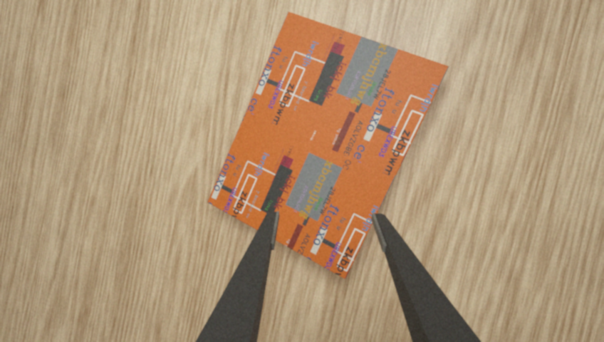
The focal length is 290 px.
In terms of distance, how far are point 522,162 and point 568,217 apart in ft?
0.197

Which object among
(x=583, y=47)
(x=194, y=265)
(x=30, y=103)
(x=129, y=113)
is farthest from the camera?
(x=30, y=103)

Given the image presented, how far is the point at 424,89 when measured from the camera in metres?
0.261

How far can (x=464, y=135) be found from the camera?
27.7 cm

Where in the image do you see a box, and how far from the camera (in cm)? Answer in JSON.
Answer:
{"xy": [325, 138], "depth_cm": 28.3}

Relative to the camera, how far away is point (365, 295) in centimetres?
29.8

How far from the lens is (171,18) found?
1.181ft

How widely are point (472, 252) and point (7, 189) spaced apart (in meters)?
0.618

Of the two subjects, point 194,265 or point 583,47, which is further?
point 194,265

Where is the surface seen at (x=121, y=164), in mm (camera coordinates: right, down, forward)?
(-235, -8, 376)

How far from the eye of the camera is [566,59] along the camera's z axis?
257mm

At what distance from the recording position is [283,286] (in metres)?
0.320

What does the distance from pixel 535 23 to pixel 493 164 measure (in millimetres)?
133

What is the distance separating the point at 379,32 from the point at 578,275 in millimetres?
288

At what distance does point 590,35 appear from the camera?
253mm

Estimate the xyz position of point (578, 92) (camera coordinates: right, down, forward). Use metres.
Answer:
(0.244, -0.069, 0.255)

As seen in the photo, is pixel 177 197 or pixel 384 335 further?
pixel 177 197

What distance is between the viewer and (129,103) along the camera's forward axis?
0.374m
